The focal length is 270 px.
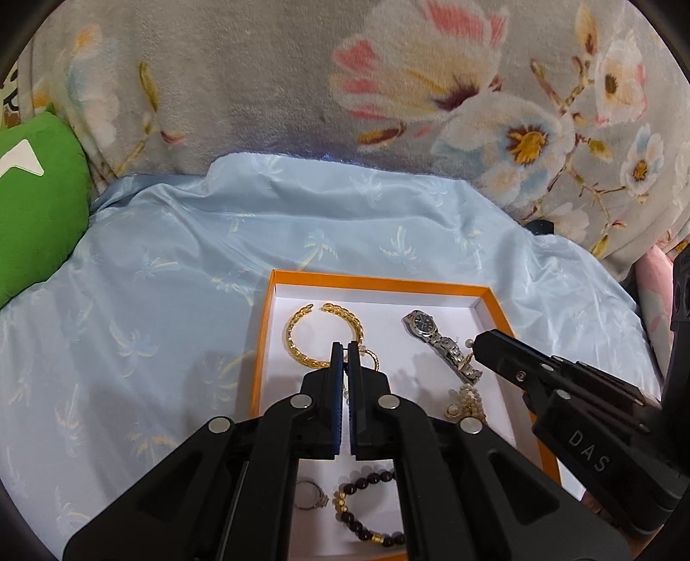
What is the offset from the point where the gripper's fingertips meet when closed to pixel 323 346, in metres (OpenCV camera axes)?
(-0.016, 0.015, 0.064)

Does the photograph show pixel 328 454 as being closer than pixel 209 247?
Yes

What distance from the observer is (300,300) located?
0.22 m

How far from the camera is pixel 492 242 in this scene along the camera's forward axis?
276mm

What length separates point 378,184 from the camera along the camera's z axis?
0.888ft

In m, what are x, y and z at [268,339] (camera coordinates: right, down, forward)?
(-0.054, 0.042, 0.179)

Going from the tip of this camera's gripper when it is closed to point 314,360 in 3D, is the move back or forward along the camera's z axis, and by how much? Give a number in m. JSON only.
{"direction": "forward", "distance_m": 0.052}

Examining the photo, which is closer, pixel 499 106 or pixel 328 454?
pixel 328 454

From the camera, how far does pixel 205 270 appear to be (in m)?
0.22

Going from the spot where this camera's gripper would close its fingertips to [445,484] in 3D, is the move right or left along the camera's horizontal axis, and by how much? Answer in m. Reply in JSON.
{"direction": "right", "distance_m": 0.023}

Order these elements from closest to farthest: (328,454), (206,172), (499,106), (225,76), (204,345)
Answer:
(328,454)
(204,345)
(225,76)
(499,106)
(206,172)

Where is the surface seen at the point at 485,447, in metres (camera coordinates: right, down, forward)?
(0.038, 0.045, 0.053)

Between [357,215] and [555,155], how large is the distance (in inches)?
12.14

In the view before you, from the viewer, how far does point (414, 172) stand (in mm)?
319

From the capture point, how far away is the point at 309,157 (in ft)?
0.98

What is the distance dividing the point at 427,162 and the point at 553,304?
0.812ft

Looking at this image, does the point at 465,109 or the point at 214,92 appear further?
the point at 465,109

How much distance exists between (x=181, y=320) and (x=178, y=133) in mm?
228

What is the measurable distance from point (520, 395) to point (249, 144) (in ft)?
1.25

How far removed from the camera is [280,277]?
0.20 metres

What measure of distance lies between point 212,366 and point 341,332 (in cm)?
10.2

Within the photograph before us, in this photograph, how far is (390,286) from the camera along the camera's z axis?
8.77 inches

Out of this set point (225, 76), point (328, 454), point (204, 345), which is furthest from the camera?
point (225, 76)

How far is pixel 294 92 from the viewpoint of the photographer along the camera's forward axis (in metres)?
0.23

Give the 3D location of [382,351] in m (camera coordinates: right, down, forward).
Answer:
(0.029, 0.056, 0.201)

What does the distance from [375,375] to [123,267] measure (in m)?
0.25

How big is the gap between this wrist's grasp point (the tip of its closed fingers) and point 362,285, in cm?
9.5
